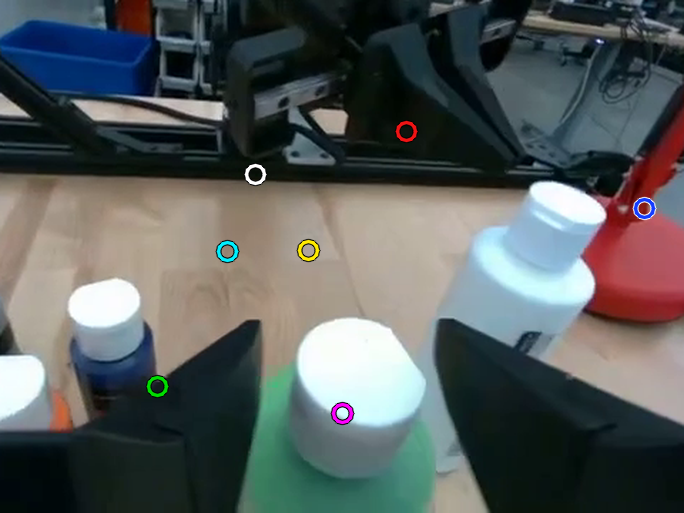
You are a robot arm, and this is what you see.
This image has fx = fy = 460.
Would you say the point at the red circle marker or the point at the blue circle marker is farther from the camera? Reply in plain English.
I'd go with the point at the blue circle marker.
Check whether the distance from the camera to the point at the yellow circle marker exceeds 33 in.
no
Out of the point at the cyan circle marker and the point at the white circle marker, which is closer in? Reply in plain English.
I'd say the point at the cyan circle marker.
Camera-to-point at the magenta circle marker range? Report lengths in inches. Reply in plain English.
I'd estimate 3.4 in.
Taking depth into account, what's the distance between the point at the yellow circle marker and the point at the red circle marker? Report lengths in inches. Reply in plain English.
It comes to 6.9 in.
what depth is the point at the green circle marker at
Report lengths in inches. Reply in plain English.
The point at the green circle marker sits about 2.7 in away.
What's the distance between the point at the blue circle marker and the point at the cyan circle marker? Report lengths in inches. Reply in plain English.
13.1 in
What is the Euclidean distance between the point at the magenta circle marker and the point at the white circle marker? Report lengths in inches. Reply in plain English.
It comes to 15.0 in.
